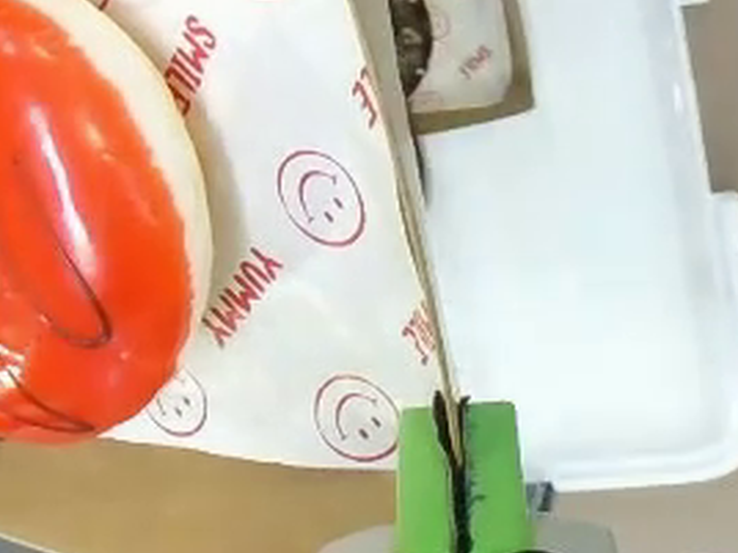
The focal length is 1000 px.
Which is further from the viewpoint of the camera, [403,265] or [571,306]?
[571,306]

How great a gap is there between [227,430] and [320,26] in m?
0.095

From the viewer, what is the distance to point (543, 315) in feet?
1.799

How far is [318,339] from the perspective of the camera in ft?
0.587

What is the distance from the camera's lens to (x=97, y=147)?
14.2 centimetres

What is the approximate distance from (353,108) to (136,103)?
33 mm

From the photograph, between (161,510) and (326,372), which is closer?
(326,372)

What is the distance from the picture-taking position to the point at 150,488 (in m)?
0.220

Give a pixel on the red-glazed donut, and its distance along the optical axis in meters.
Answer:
[1, 210], 0.145 meters

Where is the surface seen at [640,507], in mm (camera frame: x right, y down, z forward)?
(172, 150, 613)

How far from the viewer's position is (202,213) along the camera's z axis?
0.519 ft

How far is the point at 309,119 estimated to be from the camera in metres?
0.153

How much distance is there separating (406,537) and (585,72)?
38.8cm

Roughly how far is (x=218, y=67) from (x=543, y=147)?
0.367 m

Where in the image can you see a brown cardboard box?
(108, 521)

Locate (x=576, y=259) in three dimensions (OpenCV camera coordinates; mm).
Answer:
(111, -8, 527)

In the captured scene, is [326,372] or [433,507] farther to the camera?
[326,372]

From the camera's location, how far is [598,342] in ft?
1.800

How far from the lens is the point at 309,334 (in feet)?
0.588
